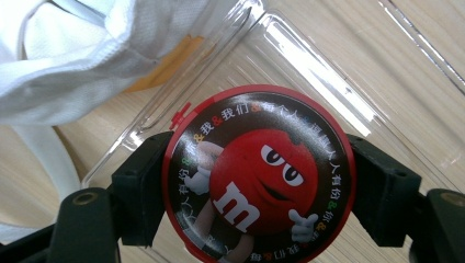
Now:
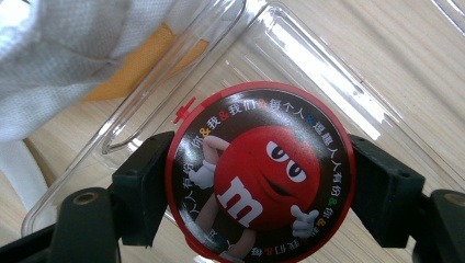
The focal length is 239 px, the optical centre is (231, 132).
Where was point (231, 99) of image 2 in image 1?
moved
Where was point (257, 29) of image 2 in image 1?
[256, 32]
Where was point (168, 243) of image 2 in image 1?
hidden
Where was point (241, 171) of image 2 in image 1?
moved
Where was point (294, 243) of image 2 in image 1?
moved
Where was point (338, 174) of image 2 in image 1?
moved
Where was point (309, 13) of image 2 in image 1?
[302, 19]
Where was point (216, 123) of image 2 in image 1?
moved
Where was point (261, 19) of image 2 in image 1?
[260, 23]
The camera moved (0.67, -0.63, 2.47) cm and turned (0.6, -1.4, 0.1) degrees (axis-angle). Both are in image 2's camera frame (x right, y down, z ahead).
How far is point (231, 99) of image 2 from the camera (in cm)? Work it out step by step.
Same point in image 1: it moved, so can't triangulate
Estimated depth ≈ 6.9 cm
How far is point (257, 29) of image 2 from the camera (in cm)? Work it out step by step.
Same point in image 1: (256, 32)
Lens distortion: small
Corrected for the turn = (256, 32) rotated by (-0.6, 1.4, -0.1) degrees = (262, 35)
Parallax in y = 35 - 29 = 6 px, too small to triangulate
Estimated depth ≈ 15.1 cm
